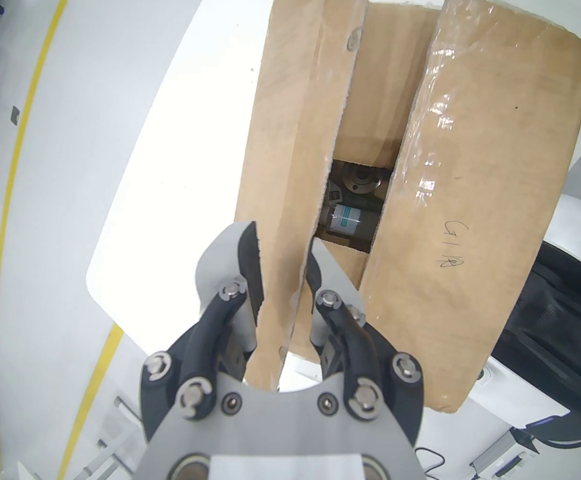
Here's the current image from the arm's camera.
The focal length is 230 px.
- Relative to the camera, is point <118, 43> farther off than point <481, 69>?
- Yep
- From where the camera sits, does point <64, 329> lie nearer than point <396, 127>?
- Nope
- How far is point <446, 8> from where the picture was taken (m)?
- 0.147 m, roughly.
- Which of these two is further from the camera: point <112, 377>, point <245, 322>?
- Point <112, 377> is more distant.
